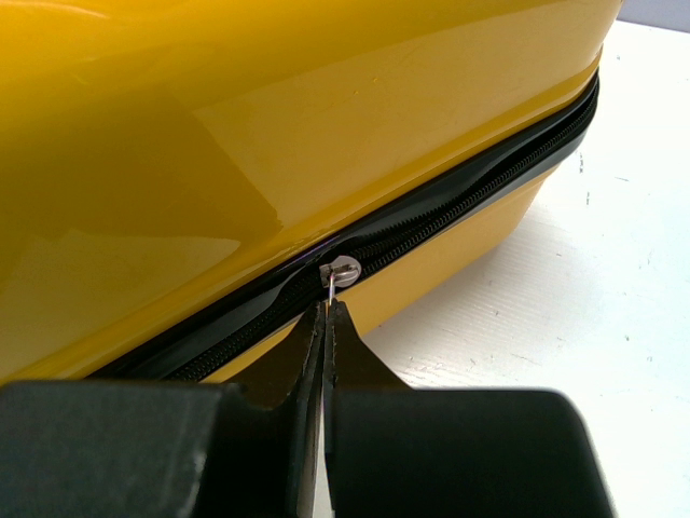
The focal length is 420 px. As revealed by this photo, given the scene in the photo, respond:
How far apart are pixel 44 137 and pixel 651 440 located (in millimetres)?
299

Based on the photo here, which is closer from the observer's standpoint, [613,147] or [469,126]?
[469,126]

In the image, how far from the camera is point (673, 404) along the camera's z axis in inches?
9.49

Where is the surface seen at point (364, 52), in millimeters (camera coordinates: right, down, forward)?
(5, -53, 104)

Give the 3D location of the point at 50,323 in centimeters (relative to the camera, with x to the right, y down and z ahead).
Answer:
(-7.3, 1.4, 10.3)

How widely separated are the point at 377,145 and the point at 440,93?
0.98 inches

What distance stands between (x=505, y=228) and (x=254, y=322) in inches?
7.57

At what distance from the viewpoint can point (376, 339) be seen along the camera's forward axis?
10.41 inches

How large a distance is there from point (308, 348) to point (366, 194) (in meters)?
0.063

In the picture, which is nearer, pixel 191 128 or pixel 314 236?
pixel 191 128

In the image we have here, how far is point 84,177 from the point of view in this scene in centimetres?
8.6

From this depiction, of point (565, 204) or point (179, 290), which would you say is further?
point (565, 204)

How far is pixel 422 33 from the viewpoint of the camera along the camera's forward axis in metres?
0.110

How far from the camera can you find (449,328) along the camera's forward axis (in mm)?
268

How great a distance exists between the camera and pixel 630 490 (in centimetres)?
21.9

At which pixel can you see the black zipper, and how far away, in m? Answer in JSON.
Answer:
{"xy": [474, 204], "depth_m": 0.176}

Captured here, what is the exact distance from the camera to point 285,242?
0.134 metres

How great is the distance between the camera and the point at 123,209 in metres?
0.095
